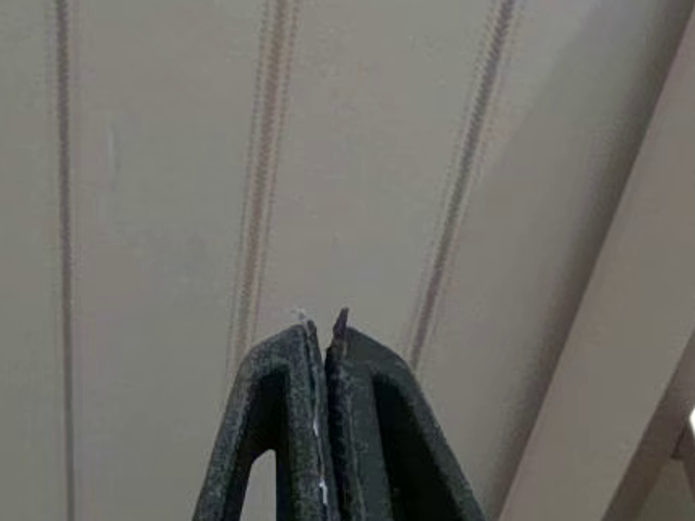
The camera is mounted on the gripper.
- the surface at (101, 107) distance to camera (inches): 24.2
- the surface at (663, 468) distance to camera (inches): 22.2
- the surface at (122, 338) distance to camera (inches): 28.3
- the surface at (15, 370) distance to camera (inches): 29.1
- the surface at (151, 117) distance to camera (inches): 24.4
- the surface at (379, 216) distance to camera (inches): 25.8
